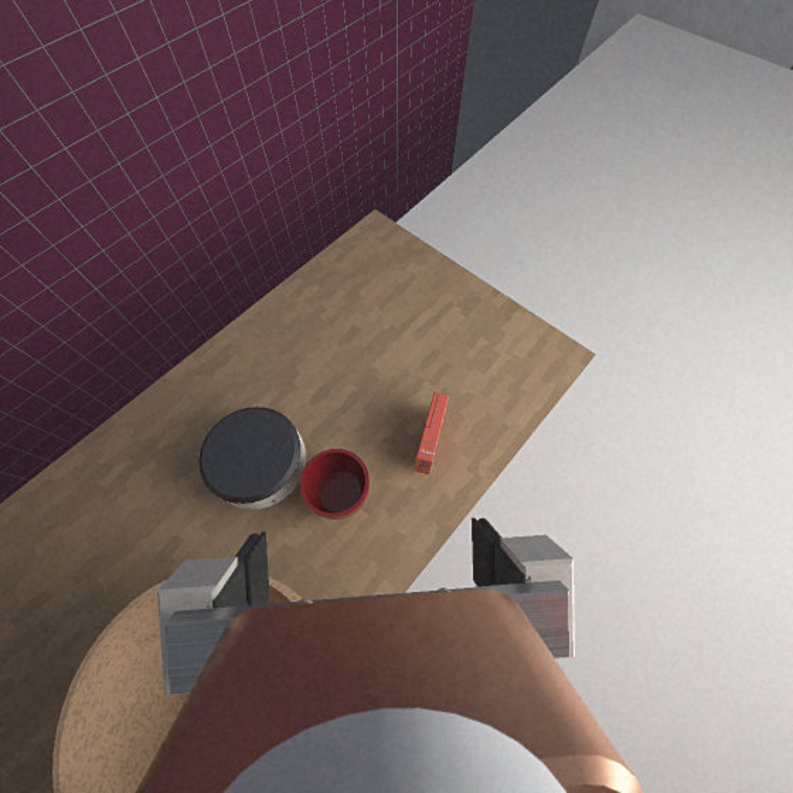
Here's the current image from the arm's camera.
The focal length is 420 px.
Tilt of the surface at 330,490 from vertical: 90°
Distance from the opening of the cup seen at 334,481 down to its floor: 3.7 centimetres
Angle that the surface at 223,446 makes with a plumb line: 90°
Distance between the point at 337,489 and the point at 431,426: 10.0 centimetres
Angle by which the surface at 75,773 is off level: 87°
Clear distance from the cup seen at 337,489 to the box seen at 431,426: 4.1 centimetres
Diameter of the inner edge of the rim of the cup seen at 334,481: 4.9 centimetres
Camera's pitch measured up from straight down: 25°
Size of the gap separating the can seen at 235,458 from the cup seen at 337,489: 0.9 centimetres
